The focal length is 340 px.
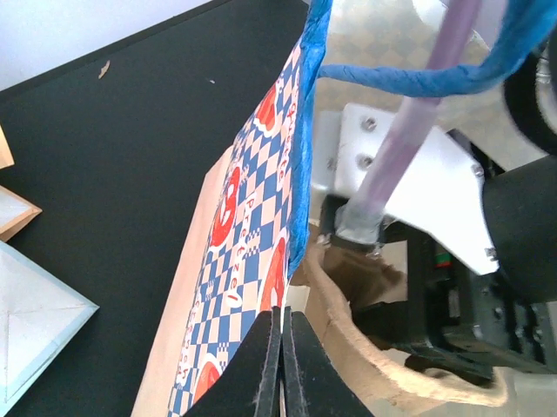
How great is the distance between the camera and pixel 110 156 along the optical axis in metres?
0.448

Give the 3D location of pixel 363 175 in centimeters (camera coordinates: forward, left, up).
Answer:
(12.3, -3.0, 1.3)

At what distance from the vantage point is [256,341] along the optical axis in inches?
2.80

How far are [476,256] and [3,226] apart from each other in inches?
17.30

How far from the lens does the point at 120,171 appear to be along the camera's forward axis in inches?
17.33

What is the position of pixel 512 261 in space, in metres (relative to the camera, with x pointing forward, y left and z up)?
(0.131, -0.090, -0.020)

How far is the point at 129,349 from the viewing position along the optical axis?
346 millimetres

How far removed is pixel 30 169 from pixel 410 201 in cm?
46.8

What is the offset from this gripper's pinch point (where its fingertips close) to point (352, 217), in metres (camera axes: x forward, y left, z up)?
(0.029, -0.026, 0.031)

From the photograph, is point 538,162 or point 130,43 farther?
point 130,43

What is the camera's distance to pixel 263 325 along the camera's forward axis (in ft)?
0.260

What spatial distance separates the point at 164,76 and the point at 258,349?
55.1 cm

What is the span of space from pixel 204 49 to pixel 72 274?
0.415 metres

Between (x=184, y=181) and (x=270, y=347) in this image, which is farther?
(x=184, y=181)

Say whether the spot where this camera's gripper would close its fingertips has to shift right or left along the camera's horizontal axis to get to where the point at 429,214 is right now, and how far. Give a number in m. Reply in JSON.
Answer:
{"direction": "right", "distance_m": 0.055}

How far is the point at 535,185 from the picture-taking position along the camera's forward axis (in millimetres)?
127

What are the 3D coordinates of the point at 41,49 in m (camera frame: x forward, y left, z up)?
(0.482, 0.341, 0.230)

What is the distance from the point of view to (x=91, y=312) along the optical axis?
351mm

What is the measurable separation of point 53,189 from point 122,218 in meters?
0.093

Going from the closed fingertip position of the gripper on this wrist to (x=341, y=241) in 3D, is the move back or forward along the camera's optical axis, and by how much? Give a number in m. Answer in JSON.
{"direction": "forward", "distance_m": 0.043}

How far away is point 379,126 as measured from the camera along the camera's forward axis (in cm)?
13.4

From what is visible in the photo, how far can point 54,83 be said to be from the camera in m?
0.489

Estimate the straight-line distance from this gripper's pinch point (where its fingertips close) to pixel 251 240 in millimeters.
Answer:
50

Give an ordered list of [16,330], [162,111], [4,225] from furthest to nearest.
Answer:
[162,111] > [4,225] > [16,330]

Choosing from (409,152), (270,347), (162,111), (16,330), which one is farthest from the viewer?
(162,111)

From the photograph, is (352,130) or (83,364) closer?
(352,130)

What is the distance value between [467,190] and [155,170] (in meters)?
0.394
